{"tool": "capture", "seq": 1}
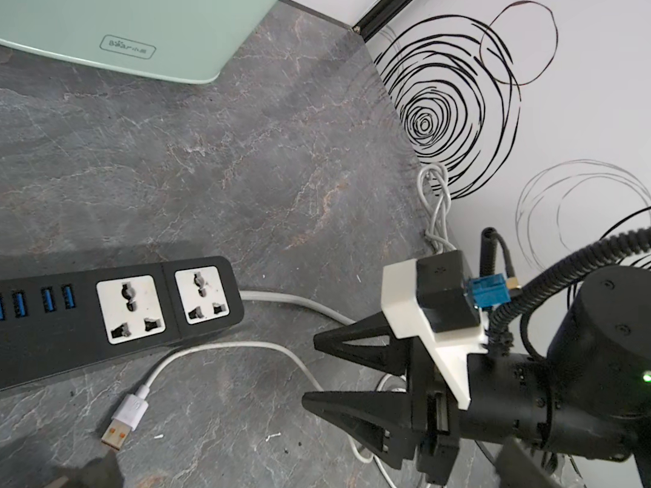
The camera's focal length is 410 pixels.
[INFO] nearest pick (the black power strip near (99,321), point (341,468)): the black power strip near (99,321)
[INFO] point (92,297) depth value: 0.22 m
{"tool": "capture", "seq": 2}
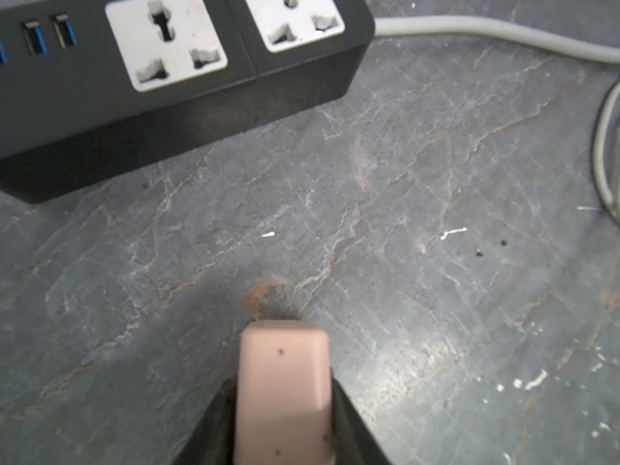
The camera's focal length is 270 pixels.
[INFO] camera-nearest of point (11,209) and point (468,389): point (11,209)
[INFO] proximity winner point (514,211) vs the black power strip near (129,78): the black power strip near (129,78)
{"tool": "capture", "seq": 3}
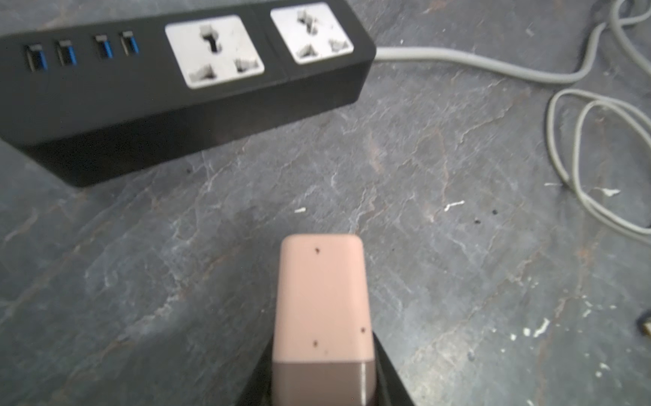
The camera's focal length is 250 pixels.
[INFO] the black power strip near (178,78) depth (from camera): 0.10 m
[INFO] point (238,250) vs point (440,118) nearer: point (238,250)
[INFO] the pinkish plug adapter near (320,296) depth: 0.07 m
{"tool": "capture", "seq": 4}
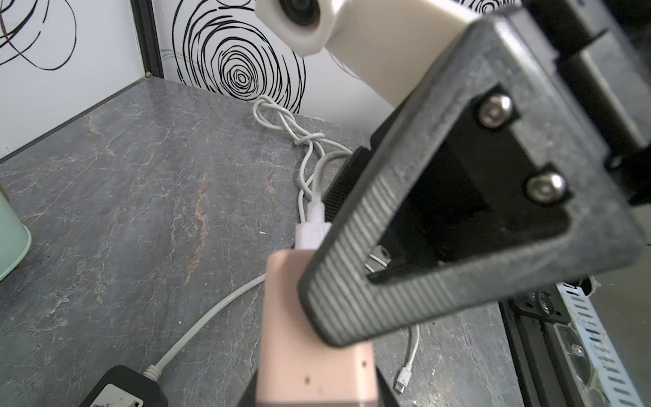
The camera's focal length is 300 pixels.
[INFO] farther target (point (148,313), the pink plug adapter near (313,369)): point (148,313)
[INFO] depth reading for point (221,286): 0.34 m
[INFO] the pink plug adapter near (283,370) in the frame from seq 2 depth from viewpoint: 0.07 m
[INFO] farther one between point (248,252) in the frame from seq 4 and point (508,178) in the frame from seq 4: point (248,252) in the frame from seq 4
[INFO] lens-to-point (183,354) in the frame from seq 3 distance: 0.10 m
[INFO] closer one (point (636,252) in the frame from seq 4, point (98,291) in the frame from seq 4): point (636,252) in the frame from seq 4
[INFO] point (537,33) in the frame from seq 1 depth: 0.68 m
